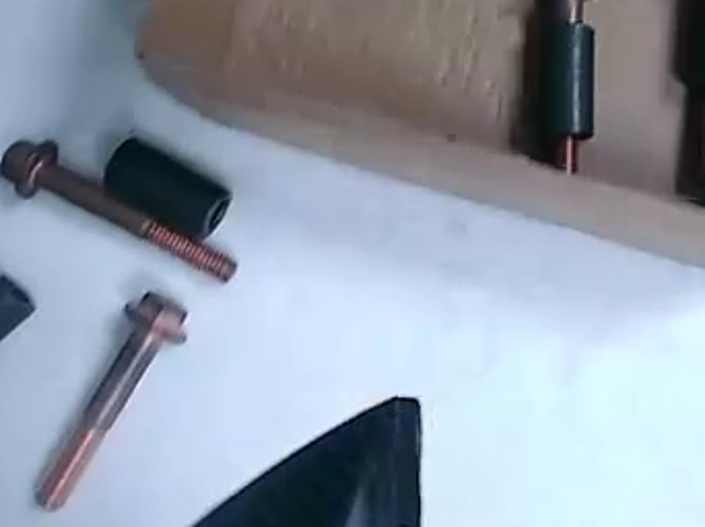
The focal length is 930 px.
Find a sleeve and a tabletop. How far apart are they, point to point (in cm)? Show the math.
Sleeve: pixel (170, 188), depth ≈ 27.6 cm
Tabletop: pixel (629, 342), depth ≈ 30.0 cm
Offset in the image plane ≈ 14.8 cm
Depth offset = 30.0 − 27.6 = 2.4 cm
Distance = √(offset in the image plane² + depth offset²) = √(14.8² + 2.4²) = 15.0 cm
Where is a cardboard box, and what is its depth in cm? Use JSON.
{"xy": [423, 165], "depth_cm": 26.4}
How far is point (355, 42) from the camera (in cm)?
29.2
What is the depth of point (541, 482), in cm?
29.8
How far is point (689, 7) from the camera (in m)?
0.30
